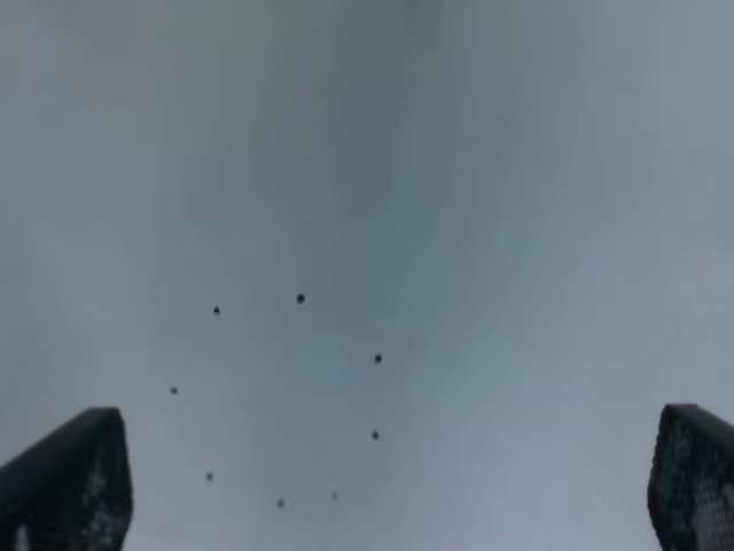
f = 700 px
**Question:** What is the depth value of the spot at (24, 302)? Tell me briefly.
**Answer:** Around 21.6 centimetres.

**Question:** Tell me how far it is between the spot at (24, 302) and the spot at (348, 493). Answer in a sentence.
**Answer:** I get 11.8 centimetres.

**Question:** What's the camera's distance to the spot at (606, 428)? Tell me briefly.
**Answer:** 22.5 centimetres from the camera.

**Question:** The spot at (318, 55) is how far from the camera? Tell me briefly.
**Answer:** Around 20.2 centimetres.

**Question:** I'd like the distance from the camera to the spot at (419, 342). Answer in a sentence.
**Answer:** It's roughly 22.0 centimetres from the lens.

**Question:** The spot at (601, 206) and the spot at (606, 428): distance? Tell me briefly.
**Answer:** About 7.1 centimetres apart.

